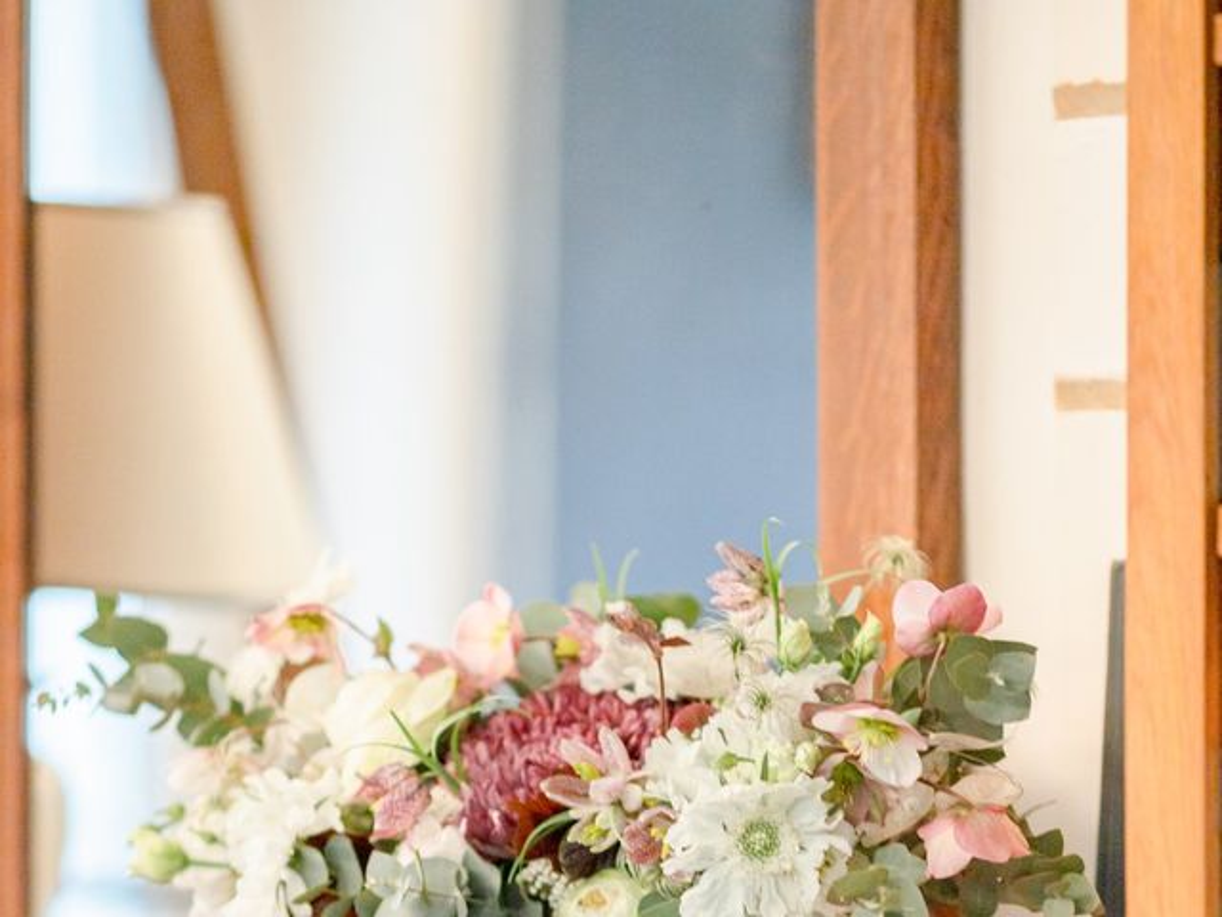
Which one is farther, camera-wise: the lamp or the hellebore flower @ (x=938, y=614)?
=> the lamp
So how far away from us is the white daisy-like flower @ (x=783, y=698) in this picture?
=> 4.3 feet
What's the camera depth reading for the cream rose @ (x=377, y=723)?
=> 4.8 feet
